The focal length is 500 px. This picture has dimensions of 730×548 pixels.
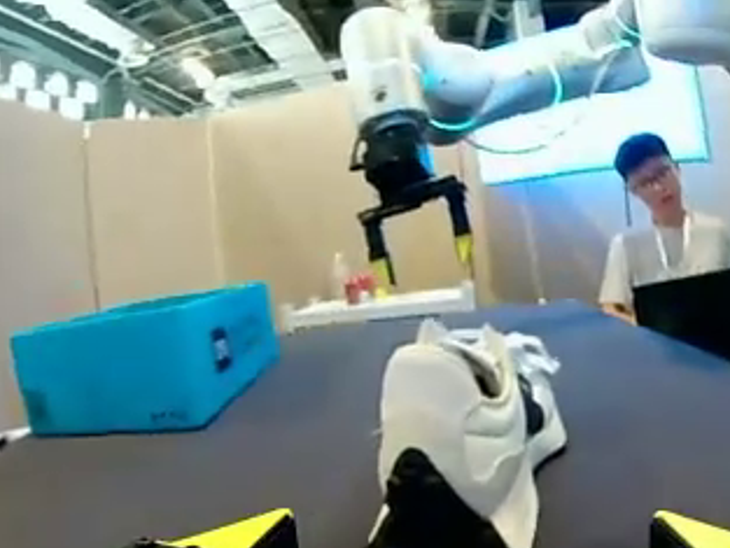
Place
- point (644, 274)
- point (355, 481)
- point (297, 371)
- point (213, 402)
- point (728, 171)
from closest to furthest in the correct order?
point (355, 481) → point (213, 402) → point (297, 371) → point (644, 274) → point (728, 171)

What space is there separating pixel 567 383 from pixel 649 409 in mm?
127

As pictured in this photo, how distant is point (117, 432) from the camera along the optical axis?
1.778ft

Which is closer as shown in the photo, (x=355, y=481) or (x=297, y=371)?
(x=355, y=481)

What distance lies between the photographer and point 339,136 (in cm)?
252.3

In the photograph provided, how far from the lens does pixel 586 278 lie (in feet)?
6.964

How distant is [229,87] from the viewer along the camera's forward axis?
5.701m

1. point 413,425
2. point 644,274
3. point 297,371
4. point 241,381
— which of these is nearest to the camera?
point 413,425

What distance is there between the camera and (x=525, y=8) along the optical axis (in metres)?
4.695

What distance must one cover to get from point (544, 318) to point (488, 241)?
4.892 feet

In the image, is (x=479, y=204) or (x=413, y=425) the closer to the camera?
(x=413, y=425)

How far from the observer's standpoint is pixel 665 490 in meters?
0.253

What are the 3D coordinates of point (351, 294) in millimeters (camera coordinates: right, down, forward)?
(-60, 88, 2099)

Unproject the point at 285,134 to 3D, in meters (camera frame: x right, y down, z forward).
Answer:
(-0.451, -0.757, 2.599)

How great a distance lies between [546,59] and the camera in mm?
741

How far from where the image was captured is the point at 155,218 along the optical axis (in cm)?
254.9

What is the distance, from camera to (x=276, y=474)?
39.0 centimetres

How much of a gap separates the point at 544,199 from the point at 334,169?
1.072 metres

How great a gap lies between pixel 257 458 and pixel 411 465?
0.861ft

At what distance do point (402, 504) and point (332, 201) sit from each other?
239.7 cm

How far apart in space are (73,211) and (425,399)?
2.542m

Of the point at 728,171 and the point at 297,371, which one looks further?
the point at 728,171

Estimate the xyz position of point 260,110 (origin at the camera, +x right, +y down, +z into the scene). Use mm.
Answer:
(-616, -911, 2634)
